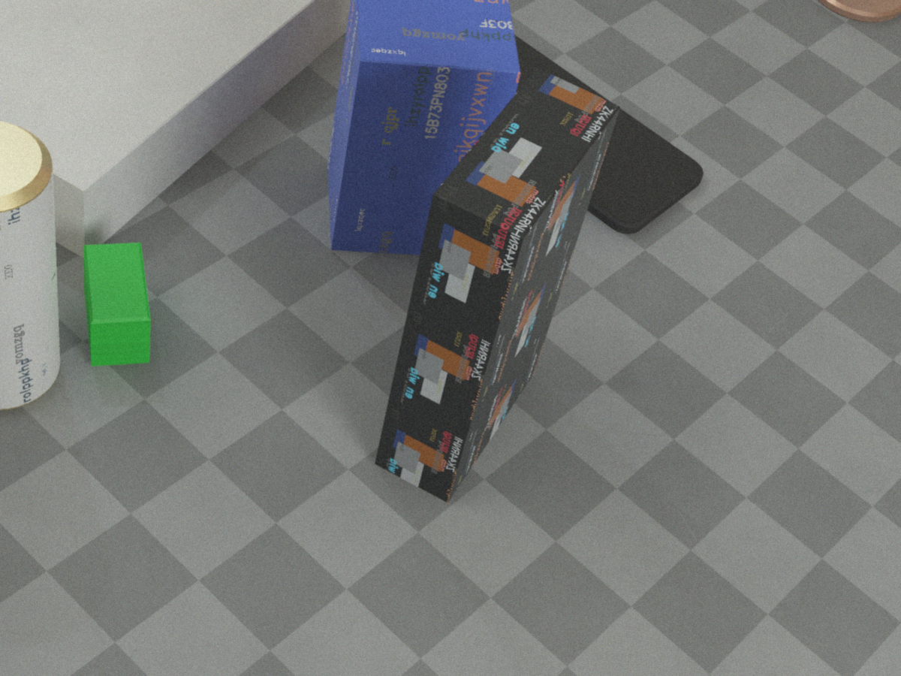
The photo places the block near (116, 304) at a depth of seventy-two centimetres.
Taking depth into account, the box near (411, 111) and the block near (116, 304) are sixteen centimetres apart.
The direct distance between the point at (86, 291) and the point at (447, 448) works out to nineteen centimetres.
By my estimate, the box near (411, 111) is seventy-four centimetres from the camera.
